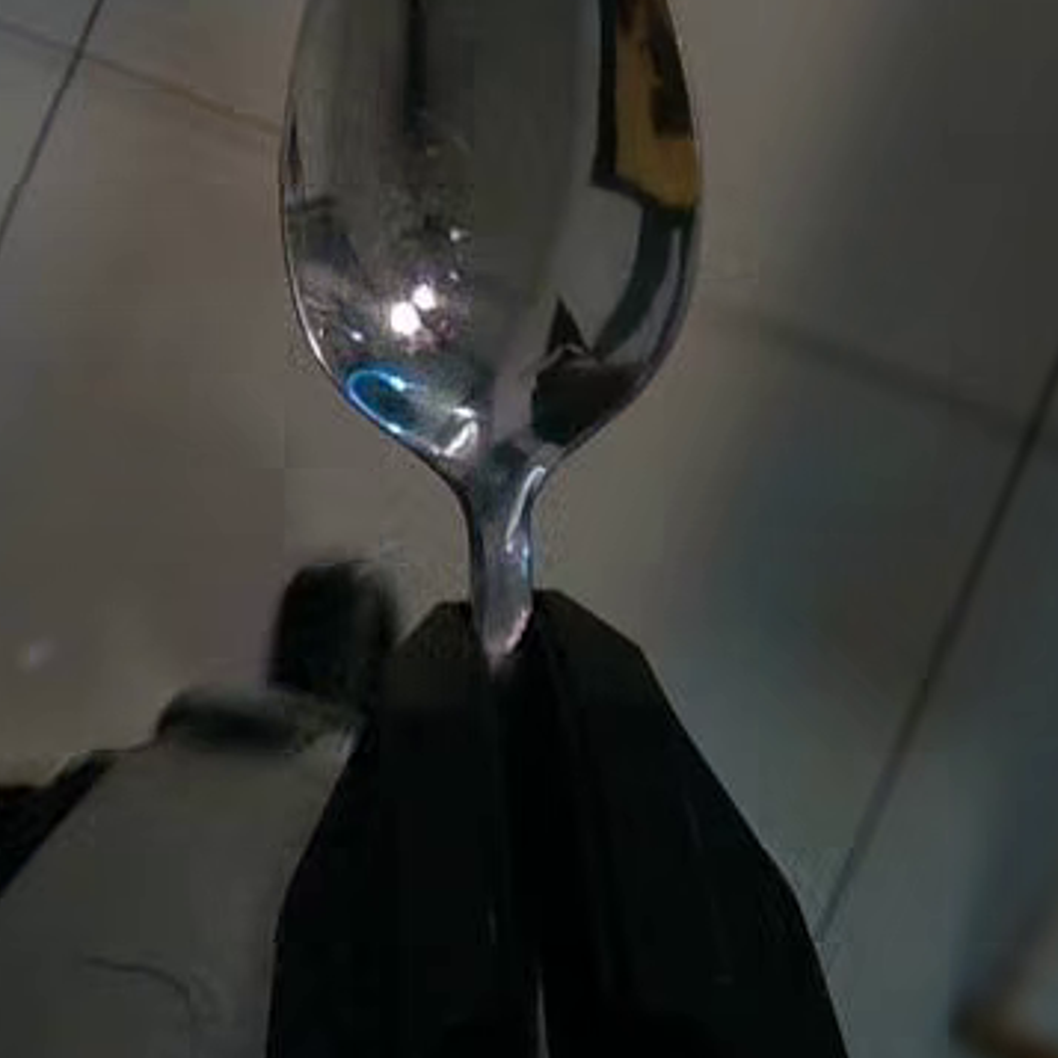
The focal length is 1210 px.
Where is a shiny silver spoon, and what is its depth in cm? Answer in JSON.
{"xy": [487, 167], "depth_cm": 10.7}
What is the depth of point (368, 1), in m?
0.109
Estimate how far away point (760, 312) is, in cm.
63.8
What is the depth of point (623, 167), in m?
0.107
